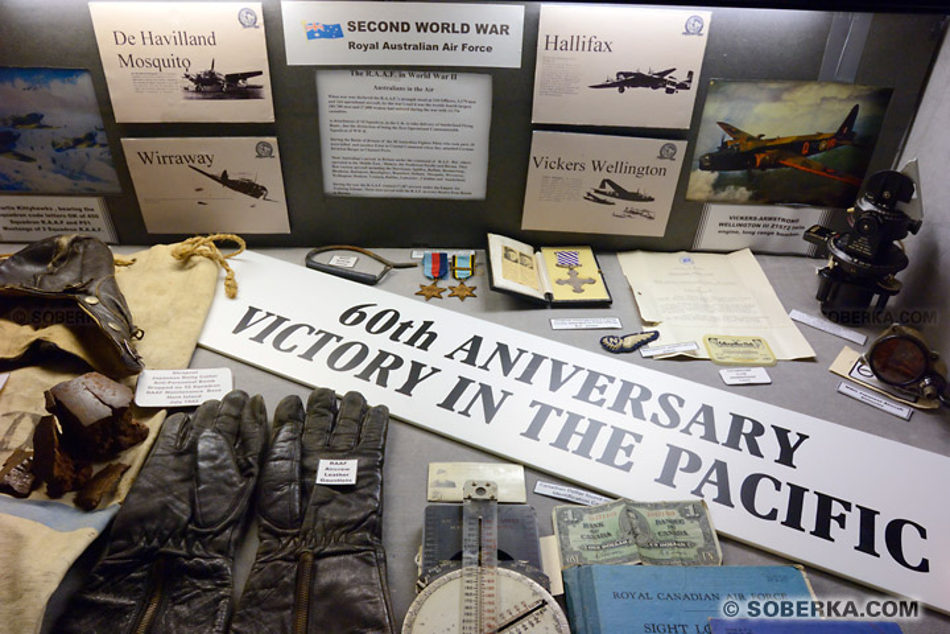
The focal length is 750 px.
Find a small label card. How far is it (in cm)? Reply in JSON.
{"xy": [182, 386], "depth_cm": 73.9}
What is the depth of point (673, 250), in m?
0.96
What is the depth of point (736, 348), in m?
0.82
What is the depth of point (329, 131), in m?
0.87
